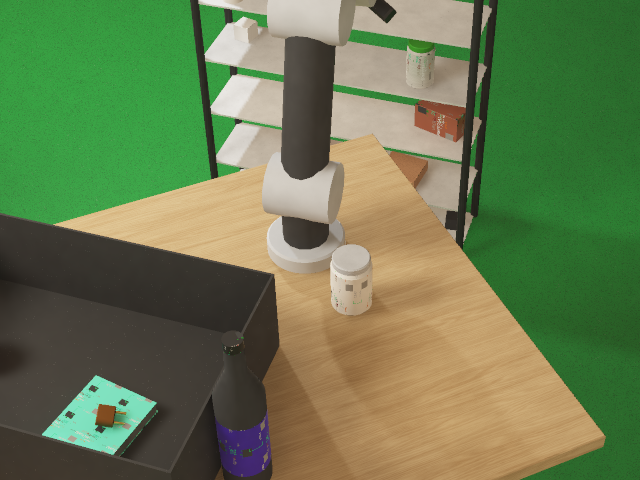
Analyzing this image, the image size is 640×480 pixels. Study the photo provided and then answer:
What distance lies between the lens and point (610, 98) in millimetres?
3685

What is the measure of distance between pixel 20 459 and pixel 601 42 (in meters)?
2.904

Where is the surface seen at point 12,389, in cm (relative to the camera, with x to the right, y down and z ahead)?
(-50.5, 24.5, 183.2)

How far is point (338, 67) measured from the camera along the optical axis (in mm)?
2929

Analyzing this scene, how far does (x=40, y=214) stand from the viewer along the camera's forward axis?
3.329 m

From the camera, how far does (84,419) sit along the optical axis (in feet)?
5.762

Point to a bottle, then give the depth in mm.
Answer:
[241, 416], 1554 mm

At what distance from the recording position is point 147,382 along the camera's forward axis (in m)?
1.836

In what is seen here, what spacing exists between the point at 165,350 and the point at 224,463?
301mm

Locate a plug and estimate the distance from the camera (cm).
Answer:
(107, 416), 173.6 cm

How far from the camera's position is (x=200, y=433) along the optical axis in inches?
62.49

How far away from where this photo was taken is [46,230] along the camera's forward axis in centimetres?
188.6

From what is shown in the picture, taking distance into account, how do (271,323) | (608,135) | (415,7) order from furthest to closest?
(608,135) → (415,7) → (271,323)

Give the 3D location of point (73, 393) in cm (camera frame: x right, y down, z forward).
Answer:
(-40.2, 25.1, 182.3)

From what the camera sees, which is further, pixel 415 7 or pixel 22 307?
pixel 415 7

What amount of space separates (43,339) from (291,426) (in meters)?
0.470

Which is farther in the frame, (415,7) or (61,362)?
(415,7)

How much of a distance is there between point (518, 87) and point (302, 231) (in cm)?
195.7

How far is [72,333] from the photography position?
75.61 inches
